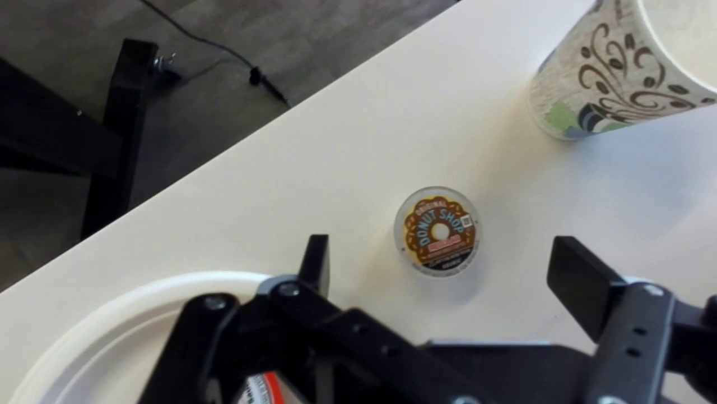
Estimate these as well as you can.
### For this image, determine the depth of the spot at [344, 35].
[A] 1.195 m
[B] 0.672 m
A

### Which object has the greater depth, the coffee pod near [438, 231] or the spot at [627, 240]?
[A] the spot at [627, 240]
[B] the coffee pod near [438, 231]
A

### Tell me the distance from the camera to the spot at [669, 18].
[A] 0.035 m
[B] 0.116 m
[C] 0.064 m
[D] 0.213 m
D

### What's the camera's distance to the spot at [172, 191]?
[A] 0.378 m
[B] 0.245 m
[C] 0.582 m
B

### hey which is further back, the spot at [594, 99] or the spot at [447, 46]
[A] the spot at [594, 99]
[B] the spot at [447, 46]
B

